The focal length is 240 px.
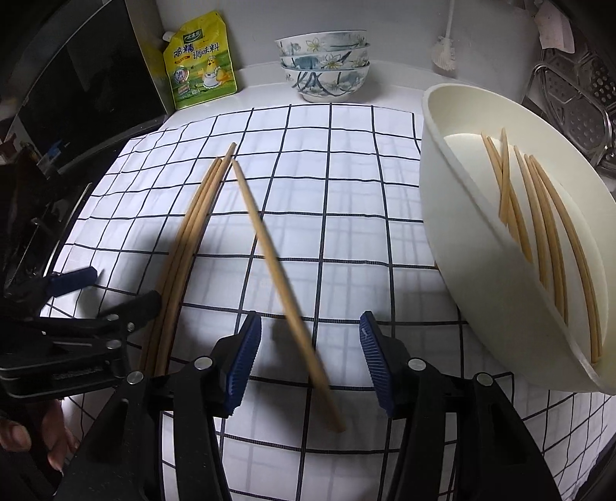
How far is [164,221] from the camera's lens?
0.188 meters

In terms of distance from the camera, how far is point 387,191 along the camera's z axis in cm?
18.4

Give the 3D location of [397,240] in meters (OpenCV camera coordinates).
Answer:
(0.063, -0.008, 0.160)

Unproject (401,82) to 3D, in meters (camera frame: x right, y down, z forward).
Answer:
(0.159, -0.294, 0.314)

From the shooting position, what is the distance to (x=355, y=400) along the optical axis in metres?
0.110

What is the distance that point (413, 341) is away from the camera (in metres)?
0.124

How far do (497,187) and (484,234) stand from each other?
131 mm

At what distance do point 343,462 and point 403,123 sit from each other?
0.999 ft

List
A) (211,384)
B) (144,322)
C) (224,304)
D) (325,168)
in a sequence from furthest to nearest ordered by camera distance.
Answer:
(325,168) → (224,304) → (144,322) → (211,384)

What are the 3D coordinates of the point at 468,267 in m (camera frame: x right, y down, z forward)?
(0.077, 0.007, 0.095)

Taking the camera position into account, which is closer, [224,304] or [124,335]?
[124,335]

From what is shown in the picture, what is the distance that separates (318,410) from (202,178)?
220 millimetres

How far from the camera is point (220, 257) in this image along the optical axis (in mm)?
164

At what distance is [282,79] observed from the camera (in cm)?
33.6

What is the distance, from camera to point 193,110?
326 millimetres

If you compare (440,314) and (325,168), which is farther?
(325,168)

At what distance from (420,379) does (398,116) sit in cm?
26.1

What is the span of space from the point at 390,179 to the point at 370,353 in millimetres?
150

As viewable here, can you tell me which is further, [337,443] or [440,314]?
[440,314]

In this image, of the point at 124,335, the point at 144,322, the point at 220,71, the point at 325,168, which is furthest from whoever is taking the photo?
the point at 220,71

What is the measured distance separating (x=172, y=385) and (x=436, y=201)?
15.0 centimetres

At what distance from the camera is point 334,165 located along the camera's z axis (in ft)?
0.668

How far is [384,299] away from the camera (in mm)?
139
